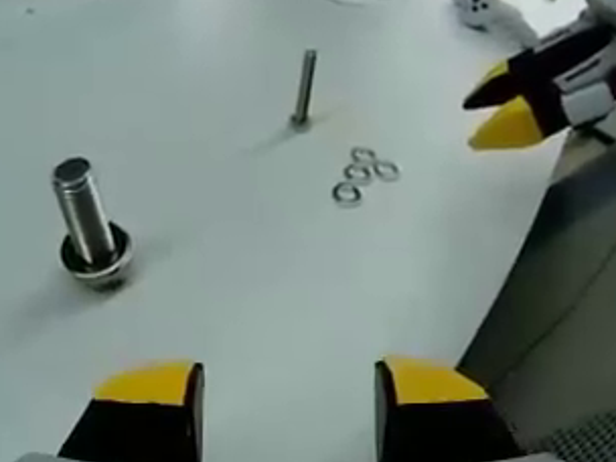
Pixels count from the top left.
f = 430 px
Along the optical axis, the stud at (304, 88) lies beyond the thick bolt at (88, 221) by 116 millimeters.
Looking through the camera, point (582, 75) is about 204 millimeters away.
The estimated distance from the stud at (304, 88) to the thick bolt at (88, 221) is 178 millimeters.
